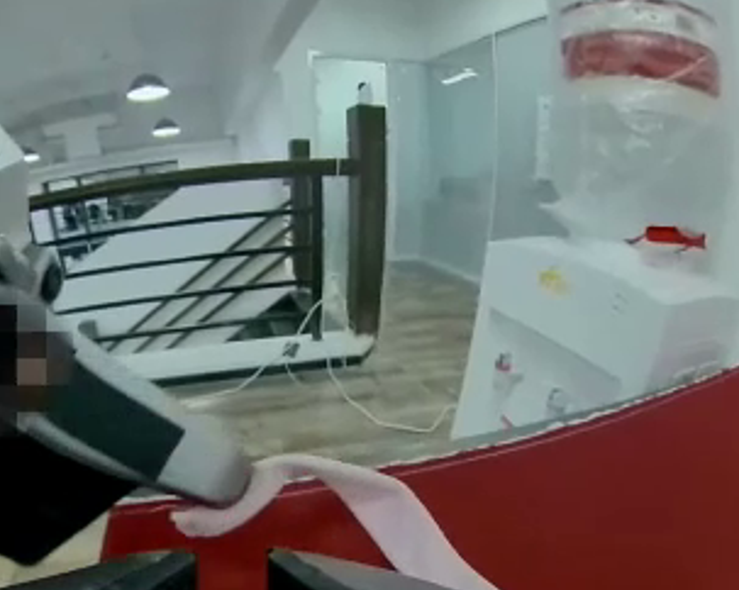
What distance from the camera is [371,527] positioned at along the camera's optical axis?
0.17 metres

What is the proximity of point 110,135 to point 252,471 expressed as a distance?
17.651 ft

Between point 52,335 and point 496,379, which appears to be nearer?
point 52,335

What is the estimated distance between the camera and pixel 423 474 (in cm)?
21.1

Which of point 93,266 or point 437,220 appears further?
point 437,220

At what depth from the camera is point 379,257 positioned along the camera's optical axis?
195.1 cm

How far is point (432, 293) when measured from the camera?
3.35 m

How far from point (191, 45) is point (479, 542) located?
4.99 m

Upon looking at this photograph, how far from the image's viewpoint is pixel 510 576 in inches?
5.92

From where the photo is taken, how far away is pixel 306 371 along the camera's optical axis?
1.88 meters

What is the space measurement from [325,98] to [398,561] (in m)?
4.12

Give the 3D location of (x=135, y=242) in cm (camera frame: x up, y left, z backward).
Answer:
(35.3, 127.2, -180.6)

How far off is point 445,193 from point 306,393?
3.06 meters

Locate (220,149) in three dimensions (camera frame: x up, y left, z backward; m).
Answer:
(2.076, 1.888, -4.768)

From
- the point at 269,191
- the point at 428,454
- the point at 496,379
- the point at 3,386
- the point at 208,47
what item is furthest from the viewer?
the point at 208,47

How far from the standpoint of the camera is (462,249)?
3.97 m

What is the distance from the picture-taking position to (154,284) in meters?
1.91

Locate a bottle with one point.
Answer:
(618, 20)
